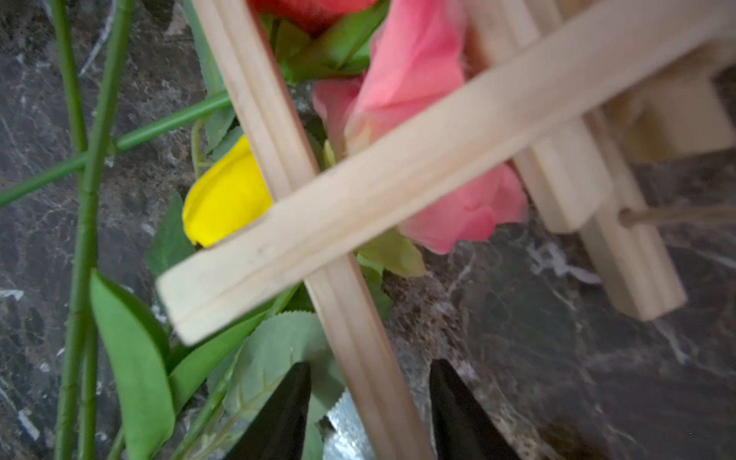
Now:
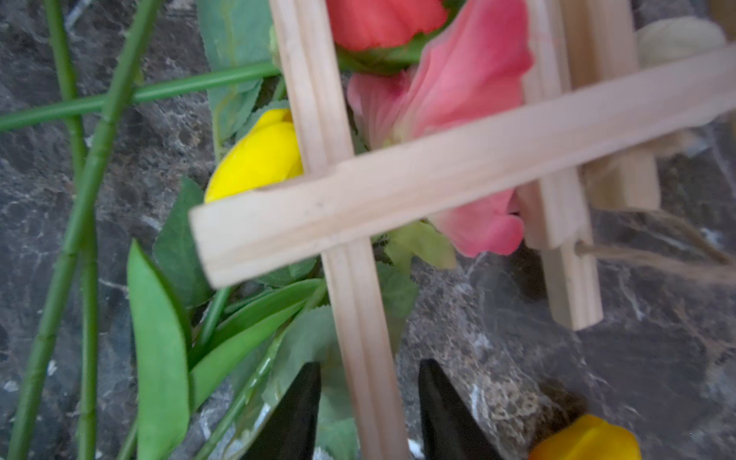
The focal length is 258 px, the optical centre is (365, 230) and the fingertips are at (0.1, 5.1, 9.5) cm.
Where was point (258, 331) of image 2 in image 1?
[225, 340]
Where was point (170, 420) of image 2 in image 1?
[154, 423]
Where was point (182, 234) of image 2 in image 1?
[164, 242]
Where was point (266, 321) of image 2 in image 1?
[231, 330]
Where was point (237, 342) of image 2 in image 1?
[206, 350]
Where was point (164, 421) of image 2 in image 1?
[148, 425]
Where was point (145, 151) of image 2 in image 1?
[144, 165]
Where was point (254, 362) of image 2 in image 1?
[223, 368]
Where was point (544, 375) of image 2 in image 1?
[545, 419]
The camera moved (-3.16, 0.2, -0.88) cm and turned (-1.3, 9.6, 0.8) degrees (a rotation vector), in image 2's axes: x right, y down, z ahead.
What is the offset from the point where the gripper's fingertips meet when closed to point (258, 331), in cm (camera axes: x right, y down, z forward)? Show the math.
Same point in image 1: (225, 340)
Lens distortion: small
Without the rotation = (225, 340) rotated by (1.3, -9.6, -0.8) degrees = (166, 348)
Parallax in x = 166 - 258 = -92 px
Pixels from centre = 166 - 365 = -199 px
Depth = (focal length · move right - pixels from centre · move ahead) / parallax = (258 · (-3.16) - (-199) · (-0.88)) / (-92) = (-815.28 - 175.12) / (-92) = -990.4 / (-92) = 10.8 cm
Right of the camera ≈ -4.5 cm
Down from the camera ≈ 3.9 cm
From the fingertips = (right, down, depth) - fingertips = (-4.5, 3.9, 10.8) - (0.1, 5.1, 9.5) = (-4.6, -1.2, 1.3) cm
Between the fingers? no
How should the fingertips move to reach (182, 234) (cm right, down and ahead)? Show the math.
Same point in image 1: (164, 242)
Lens distortion: small
Without the rotation = (164, 242) rotated by (1.3, -9.6, -0.8) degrees = (84, 241)
Parallax in x = 84 - 182 = -98 px
Pixels from centre = 84 - 365 = -281 px
Depth = (focal length · move right - pixels from centre · move ahead) / parallax = (258 · (-3.16) - (-281) · (-0.88)) / (-98) = (-815.28 - 247.28) / (-98) = -1062.56 / (-98) = 10.8 cm
Right of the camera = (x - centre x) · depth / focal length = (182 - 365) · 10.8 / 258 = -7.7 cm
Down from the camera = (y - centre y) · depth / focal length = (234 - 230) · 10.8 / 258 = 0.2 cm
From the fingertips = (right, down, depth) - fingertips = (-7.7, 0.2, 10.8) - (0.1, 5.1, 9.5) = (-7.8, -4.9, 1.3) cm
Between the fingers? no
